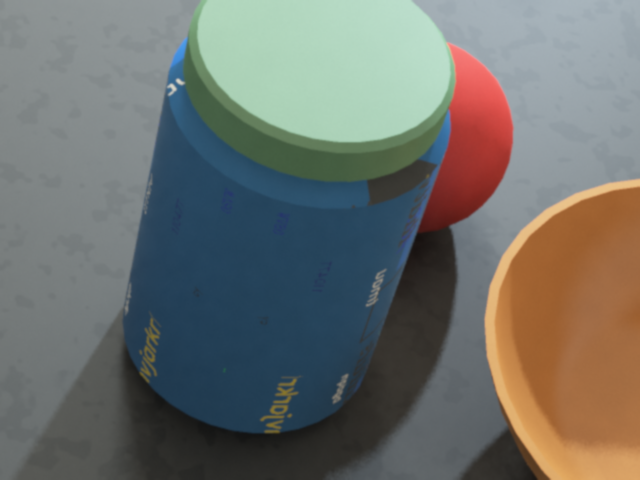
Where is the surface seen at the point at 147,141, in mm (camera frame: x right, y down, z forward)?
(-60, -34, 643)

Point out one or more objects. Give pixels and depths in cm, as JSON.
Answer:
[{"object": "jar", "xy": [284, 203], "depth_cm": 48.8}]

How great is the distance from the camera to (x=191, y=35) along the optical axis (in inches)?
19.46

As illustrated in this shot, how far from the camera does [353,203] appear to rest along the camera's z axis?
19.31 inches

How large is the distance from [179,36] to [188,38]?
187 mm

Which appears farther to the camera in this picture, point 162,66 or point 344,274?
point 162,66

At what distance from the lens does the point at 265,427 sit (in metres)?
0.563

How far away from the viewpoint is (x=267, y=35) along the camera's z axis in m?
0.498

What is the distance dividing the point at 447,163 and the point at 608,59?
0.149m

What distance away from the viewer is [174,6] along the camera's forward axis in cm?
69.1

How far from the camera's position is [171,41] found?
0.678 metres

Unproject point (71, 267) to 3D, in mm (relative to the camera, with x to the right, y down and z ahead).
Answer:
(-80, 9, 600)

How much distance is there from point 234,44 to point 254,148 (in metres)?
0.031

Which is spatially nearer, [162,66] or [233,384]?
[233,384]

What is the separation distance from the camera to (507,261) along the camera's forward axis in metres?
0.575

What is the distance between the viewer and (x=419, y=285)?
625mm

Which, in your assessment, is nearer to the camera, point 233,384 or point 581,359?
point 233,384

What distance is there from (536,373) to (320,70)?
5.81 inches
